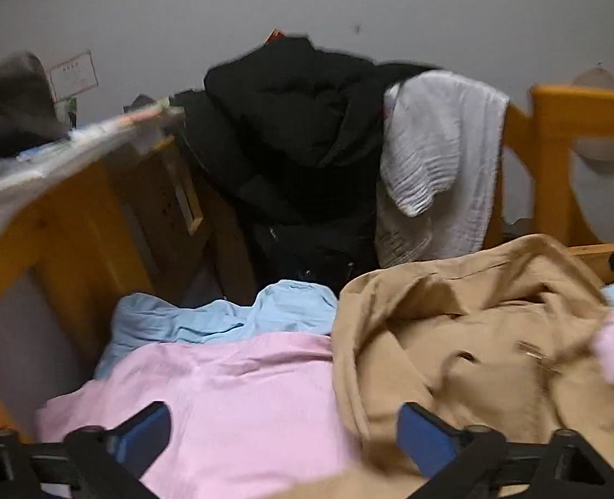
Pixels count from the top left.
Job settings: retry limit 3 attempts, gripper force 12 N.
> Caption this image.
Clothes on a wooden-framed bed
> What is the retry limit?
The retry limit is 3 attempts.
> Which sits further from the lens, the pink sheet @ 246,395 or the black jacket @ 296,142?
black jacket
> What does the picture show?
A gripper's view of clothes and fabric spread over and hung around a wooden-framed bed.
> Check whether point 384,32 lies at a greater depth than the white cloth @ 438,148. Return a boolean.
True
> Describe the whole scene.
Pink, light blue and tan fabrics lie in the foreground, with two gripper jaws at the bottom edge. Behind them, a puffy black garment and a white cloth hang over a wooden frame. A cluttered surface is on the left, and a plain pale wall is at the back.
